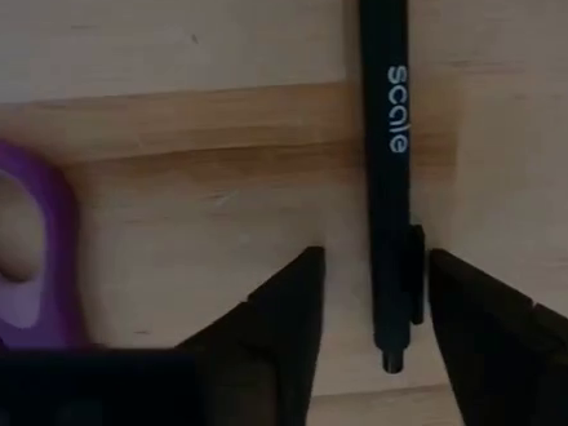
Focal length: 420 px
Q: The purple-handled scissors at x=4, y=252 is the target. How far do I shift sideways and vertically to align?
Options: right 0.089m, up 0.010m | left 0.089m, up 0.010m
A: left 0.089m, up 0.010m
Q: What's the distance between the gripper's fingertips and the black pen at x=387, y=155?
Options: 0.035m | 0.016m
A: 0.035m
